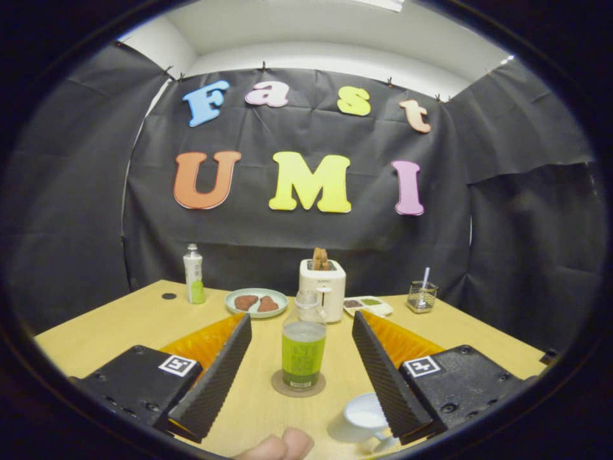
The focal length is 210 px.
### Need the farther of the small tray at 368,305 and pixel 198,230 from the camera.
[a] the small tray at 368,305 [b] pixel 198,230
[b] pixel 198,230

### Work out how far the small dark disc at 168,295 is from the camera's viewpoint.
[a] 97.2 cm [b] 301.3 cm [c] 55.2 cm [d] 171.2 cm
[c] 55.2 cm

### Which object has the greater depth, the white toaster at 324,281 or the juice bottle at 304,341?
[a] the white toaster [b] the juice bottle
[a] the white toaster

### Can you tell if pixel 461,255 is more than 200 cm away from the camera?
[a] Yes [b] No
[b] No

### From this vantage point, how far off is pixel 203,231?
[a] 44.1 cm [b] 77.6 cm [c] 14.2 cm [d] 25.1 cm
[b] 77.6 cm

